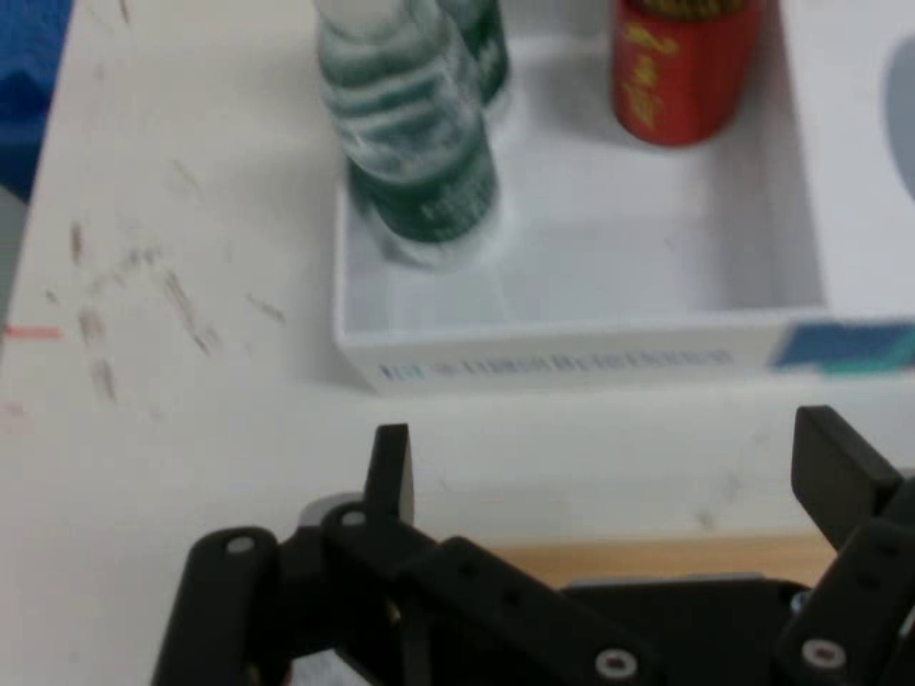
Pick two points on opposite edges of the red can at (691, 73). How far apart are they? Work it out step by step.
Actual span ≈ 6.0 cm
Opposite edges: (612, 73), (747, 73)
Span in pixels = 747 − 612 = 135 px
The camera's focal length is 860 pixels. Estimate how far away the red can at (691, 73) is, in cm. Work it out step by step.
Depth = focal length × actual span / span in pixels = 860 × 6.0 / 135 = 38.2 cm
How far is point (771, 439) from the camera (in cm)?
39.2
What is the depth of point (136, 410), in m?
0.444
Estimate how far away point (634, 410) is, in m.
0.406
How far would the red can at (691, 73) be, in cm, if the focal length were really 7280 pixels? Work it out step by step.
Depth = focal length × actual span / span in pixels = 7280 × 6.0 / 135 = 323.6 cm
